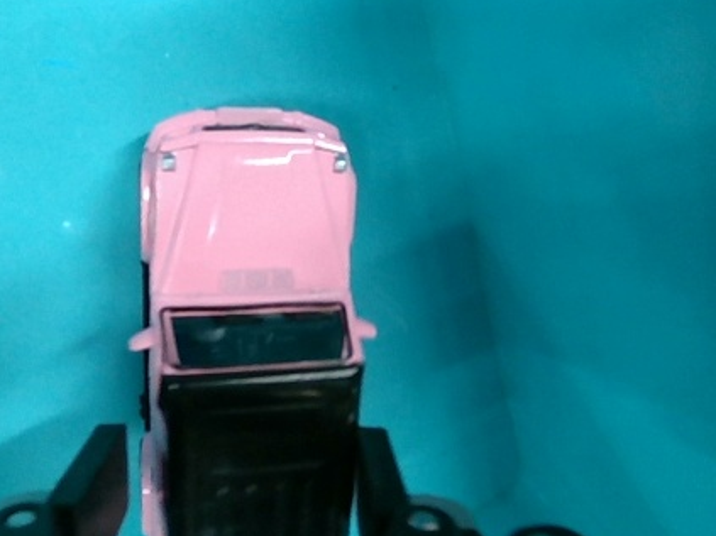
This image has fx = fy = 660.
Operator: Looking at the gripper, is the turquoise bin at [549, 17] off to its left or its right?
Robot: Right.
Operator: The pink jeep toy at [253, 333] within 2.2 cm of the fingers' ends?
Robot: No.
